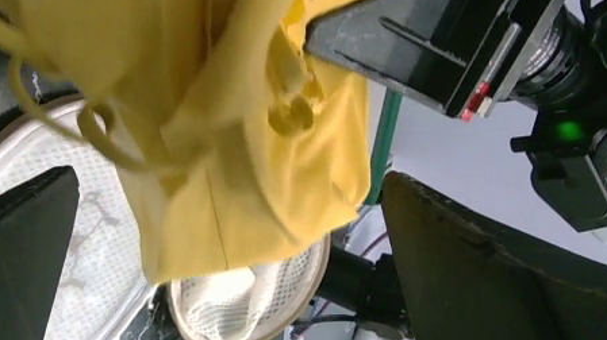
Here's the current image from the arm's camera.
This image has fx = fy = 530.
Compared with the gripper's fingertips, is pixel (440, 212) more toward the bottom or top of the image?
Bottom.
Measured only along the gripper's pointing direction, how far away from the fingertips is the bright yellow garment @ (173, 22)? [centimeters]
2.1 centimeters.
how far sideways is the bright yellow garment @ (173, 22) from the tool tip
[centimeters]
Left: 1.4 centimeters.
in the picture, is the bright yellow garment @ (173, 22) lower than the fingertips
No.
